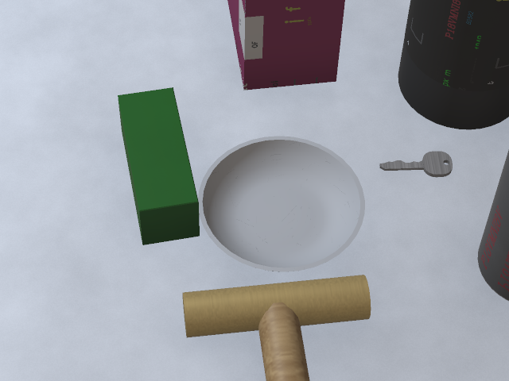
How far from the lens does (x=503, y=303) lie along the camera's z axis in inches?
29.54

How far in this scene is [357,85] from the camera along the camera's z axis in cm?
85.3

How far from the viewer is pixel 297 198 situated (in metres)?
0.789

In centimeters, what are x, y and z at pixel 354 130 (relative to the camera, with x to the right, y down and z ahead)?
(6.8, -4.1, 82.9)

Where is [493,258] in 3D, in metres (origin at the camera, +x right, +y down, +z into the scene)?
(0.144, 0.041, 0.733)

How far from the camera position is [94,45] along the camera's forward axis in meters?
0.871

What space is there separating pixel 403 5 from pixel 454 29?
14.5 cm

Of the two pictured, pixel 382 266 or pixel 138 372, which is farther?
pixel 382 266

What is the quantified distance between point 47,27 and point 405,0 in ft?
0.864

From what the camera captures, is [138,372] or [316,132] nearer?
[138,372]

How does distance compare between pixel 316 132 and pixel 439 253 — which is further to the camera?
pixel 316 132

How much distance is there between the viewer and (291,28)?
2.637 ft

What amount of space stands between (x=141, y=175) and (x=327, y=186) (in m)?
0.123

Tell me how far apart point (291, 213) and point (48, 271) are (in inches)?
6.21

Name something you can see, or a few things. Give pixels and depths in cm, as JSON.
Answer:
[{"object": "hammer", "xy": [277, 316], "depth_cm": 71.3}, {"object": "bowl", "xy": [281, 203], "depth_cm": 78.7}]

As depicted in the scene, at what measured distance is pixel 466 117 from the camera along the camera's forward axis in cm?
82.1

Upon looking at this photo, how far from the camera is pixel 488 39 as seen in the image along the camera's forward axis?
0.759 metres

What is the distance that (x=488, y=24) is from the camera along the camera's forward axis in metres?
0.749
